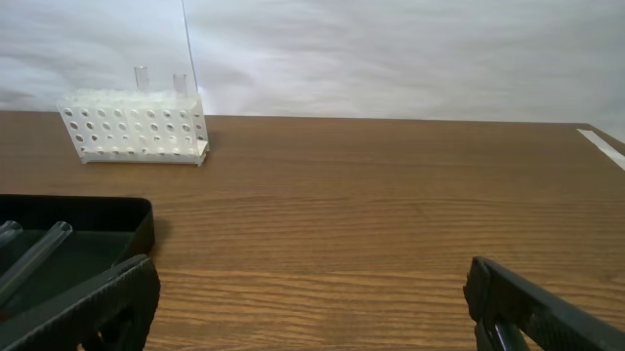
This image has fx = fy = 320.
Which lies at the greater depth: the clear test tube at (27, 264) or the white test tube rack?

the white test tube rack

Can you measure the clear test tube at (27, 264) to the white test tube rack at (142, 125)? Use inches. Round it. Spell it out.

eight inches

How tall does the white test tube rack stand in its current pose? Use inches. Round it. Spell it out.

four inches

